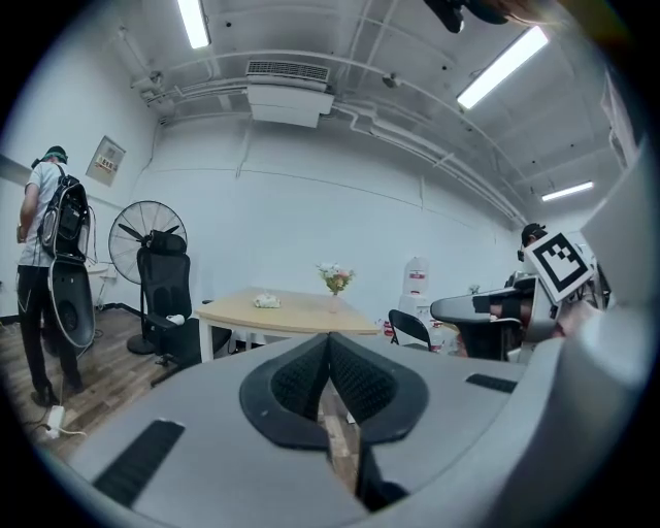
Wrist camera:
[request] Estimate the distance that separates the pack near (267, 300) and the spot at (450, 226).
[reply] 2.88 metres
[request] What depth does the camera see the pack near (267, 300) at?
[reply] 0.93 metres
[request] I want to know how far the spot at (260, 336) is from the camera.
[reply] 1.50 metres
[request] Estimate how far from the lens the spot at (424, 243) is.
[reply] 2.06 metres
[request] which one is more distant the spot at (301, 293) or the spot at (371, 239)
[reply] the spot at (371, 239)
[request] Tell me if the spot at (393, 159) is nearer to the camera than 4.7 metres. Yes or no?
[reply] yes
[request] I'd like the distance from the camera to the spot at (450, 226).
[reply] 2.21 metres
[request] What's the depth to the spot at (393, 290)?
[reply] 1.92 metres
